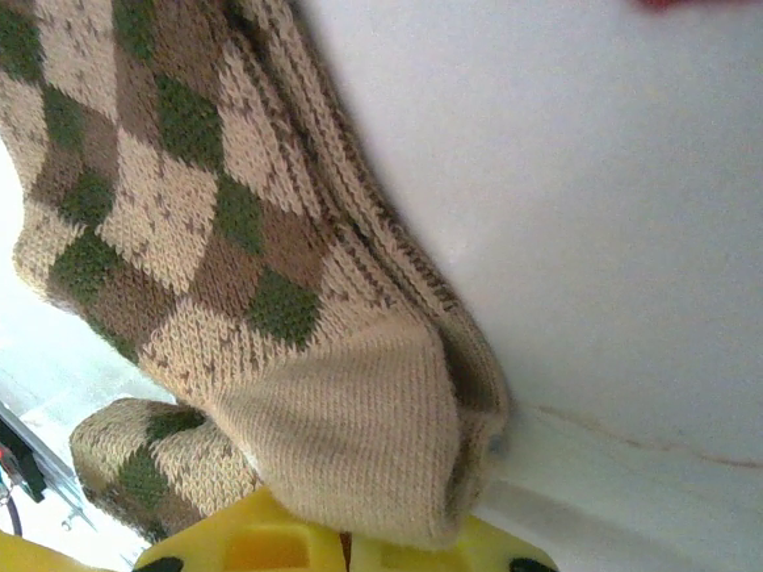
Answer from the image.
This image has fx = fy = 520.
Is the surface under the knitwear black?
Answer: No, it's whitish.
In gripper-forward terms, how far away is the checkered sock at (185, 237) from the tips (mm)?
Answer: ~17 millimetres
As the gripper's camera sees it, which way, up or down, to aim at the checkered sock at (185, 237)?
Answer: up
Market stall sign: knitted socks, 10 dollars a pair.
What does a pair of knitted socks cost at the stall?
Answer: A pair costs 10 dollars.
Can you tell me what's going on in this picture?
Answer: A knitted, sock-like item with a beige, brown and green diamond pattern lies across a pale, smooth surface. Yellow gripper parts are at the bottom edge, right beside its plain beige section. A blurry bit of red shows at the top right.
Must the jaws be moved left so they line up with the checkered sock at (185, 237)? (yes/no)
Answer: yes
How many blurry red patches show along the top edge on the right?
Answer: Just one.
